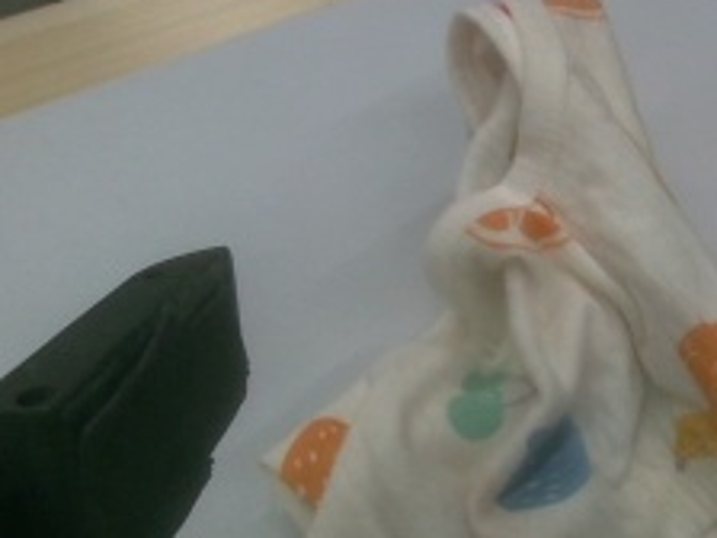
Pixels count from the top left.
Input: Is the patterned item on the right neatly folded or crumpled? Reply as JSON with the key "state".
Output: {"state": "crumpled"}
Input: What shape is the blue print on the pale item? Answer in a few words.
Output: Roughly a half circle
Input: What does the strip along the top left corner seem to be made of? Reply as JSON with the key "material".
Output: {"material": "wood"}
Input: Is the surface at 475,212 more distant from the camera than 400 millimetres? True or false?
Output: false
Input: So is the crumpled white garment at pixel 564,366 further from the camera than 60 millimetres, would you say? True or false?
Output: true
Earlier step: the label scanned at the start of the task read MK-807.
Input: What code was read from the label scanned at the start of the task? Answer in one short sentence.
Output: The scanned label read MK-807.
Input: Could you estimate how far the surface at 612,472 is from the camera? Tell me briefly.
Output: 144 millimetres, roughly.
